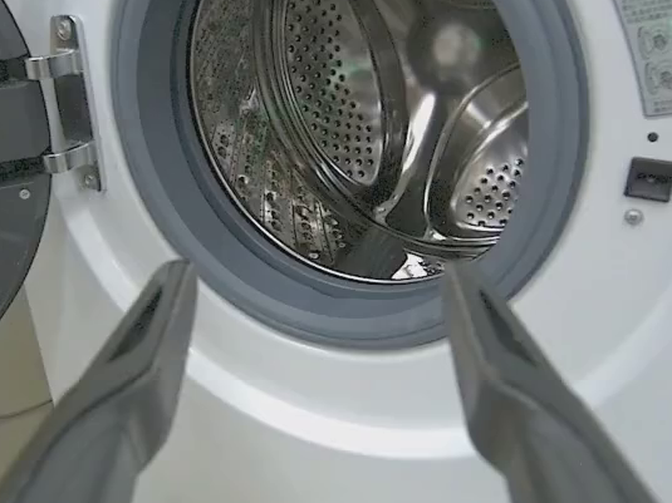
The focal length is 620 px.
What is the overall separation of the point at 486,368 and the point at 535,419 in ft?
0.03

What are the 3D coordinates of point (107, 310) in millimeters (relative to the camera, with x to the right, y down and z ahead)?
(-204, 52, 544)

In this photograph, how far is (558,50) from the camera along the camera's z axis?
12.58 inches

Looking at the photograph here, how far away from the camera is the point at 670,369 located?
34.6cm

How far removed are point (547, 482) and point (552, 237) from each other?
0.31 meters

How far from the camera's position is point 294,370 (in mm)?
500

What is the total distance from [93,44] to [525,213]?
0.34 m

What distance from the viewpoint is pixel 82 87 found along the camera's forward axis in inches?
18.38

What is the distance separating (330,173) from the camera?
2.738 ft

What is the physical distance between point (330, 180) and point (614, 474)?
0.77 metres

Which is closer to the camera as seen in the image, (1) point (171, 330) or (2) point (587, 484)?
(2) point (587, 484)

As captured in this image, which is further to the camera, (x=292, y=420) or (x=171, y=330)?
(x=292, y=420)

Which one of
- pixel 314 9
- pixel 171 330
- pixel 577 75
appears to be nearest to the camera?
pixel 171 330

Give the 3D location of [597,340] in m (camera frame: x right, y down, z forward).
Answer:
(0.155, 0.053, 0.376)

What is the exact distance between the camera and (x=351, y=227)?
2.708ft

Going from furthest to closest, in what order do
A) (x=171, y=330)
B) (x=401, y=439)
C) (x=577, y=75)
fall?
(x=401, y=439), (x=577, y=75), (x=171, y=330)

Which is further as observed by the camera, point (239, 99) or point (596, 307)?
point (239, 99)

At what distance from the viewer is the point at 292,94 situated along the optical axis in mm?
805

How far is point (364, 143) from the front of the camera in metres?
0.80

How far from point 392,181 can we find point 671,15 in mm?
525

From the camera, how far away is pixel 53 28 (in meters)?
0.46

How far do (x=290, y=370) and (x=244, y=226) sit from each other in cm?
13.4

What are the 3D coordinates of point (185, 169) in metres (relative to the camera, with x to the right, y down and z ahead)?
(-0.127, -0.069, 0.517)
